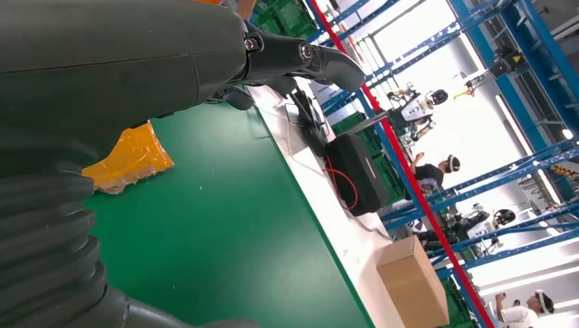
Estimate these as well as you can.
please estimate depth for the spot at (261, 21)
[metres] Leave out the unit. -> 2.34
